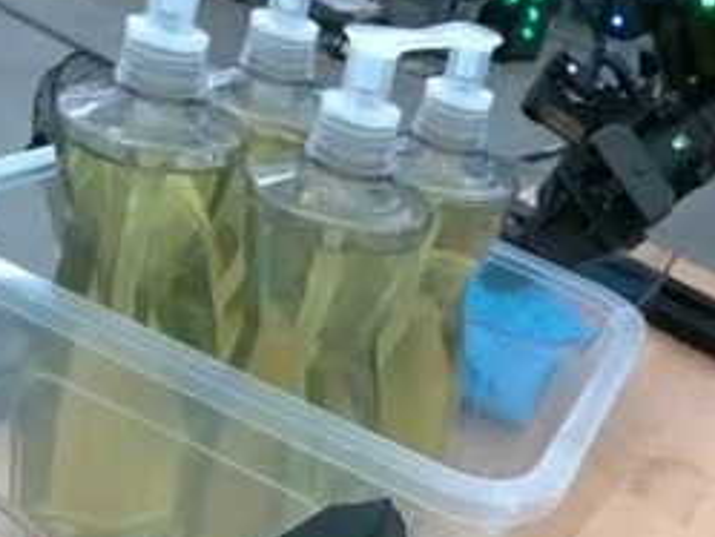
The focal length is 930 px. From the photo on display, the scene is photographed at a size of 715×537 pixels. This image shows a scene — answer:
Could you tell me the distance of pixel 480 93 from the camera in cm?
35.6

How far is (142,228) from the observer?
0.339 meters

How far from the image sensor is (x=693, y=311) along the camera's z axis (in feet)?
2.483

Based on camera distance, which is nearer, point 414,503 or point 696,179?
point 414,503

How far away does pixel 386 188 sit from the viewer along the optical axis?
314 mm

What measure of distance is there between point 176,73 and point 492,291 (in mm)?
185

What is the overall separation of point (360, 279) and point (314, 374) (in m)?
0.042

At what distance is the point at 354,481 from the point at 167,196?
4.61 inches

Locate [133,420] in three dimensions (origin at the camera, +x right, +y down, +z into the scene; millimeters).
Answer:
(-74, 52, 333)

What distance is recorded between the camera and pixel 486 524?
0.267 metres

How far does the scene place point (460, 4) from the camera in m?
5.261

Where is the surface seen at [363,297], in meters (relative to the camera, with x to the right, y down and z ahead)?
(0.003, 0.010, 0.312)

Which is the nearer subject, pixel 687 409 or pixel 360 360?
pixel 360 360

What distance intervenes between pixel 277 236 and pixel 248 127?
0.064 metres

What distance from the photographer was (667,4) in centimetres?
48.8

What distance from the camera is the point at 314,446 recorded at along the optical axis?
0.282 meters

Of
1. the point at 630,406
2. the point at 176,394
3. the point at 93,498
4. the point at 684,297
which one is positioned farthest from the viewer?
the point at 684,297

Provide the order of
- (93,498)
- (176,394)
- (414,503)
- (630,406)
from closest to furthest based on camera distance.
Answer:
(414,503) < (176,394) < (93,498) < (630,406)

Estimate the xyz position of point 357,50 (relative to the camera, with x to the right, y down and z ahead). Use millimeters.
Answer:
(1, -67, 301)

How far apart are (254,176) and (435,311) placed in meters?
0.097

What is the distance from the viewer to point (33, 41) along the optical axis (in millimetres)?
3704

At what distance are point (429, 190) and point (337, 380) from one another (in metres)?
0.077
